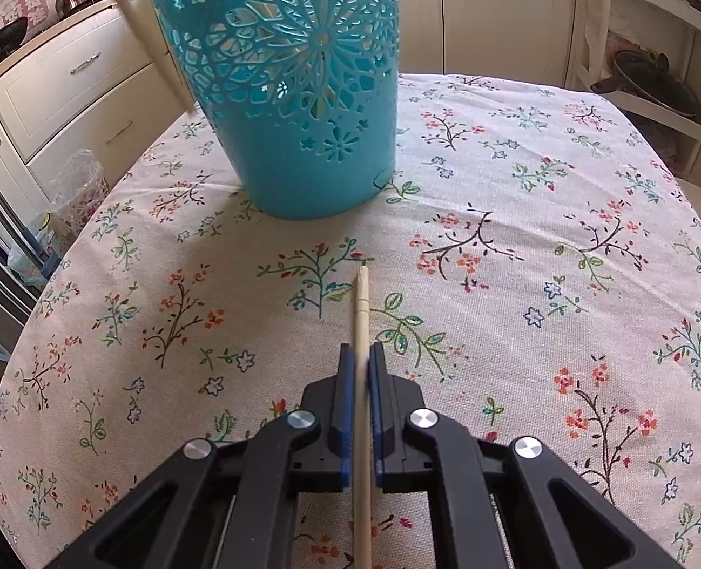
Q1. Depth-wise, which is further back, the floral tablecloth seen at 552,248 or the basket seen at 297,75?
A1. the floral tablecloth

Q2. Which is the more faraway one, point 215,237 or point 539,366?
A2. point 215,237

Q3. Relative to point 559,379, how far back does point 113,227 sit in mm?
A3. 106 millimetres

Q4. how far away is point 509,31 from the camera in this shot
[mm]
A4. 625 millimetres

